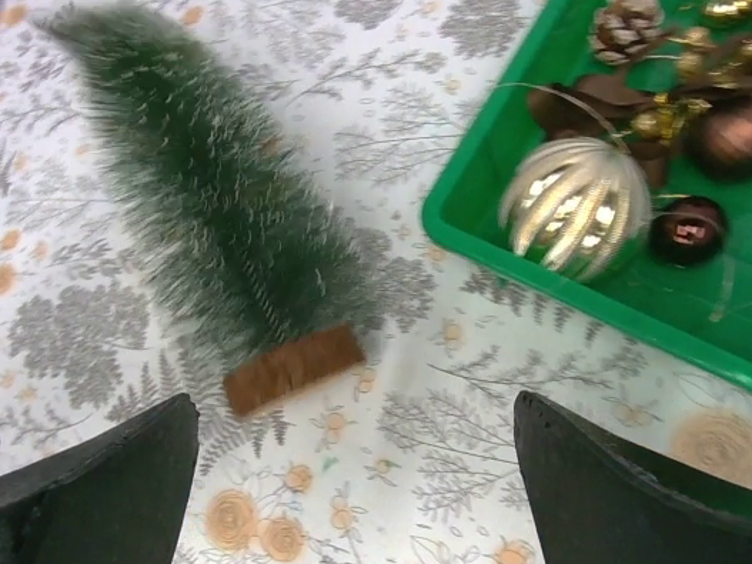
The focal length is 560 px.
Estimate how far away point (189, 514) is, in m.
0.385
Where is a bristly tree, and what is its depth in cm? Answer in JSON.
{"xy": [278, 259], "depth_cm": 36.5}
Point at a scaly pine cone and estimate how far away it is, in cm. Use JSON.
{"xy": [628, 23], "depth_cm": 31.4}
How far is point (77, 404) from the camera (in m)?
0.443
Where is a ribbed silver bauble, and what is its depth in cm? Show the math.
Pixel: (577, 202)
Opposite edges: (514, 177), (644, 235)
Size in pixels = sqrt((644 - 514)^2 + (235 - 177)^2) = 142 px
Real size ≈ 6.9 cm
Distance = focal length * real size / size in pixels = 560 * 6.9 / 142 = 27.2 cm
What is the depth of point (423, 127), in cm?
38.8
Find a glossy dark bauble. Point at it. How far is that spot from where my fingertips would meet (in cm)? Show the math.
Where the fingertips would meet: at (352, 410), depth ≈ 14.9 cm
Glossy dark bauble: at (745, 134), depth ≈ 27.1 cm
Ahead = object depth - fingertip depth = 27.1 - 14.9 = 12.2 cm
Right of the fingertips ≈ 19.1 cm
Down from the fingertips ≈ -11.9 cm
Total distance = sqrt(ahead^2 + right^2 + down^2) = sqrt(12.2^2 + 19.1^2 + (-11.9)^2) = 25.6 cm
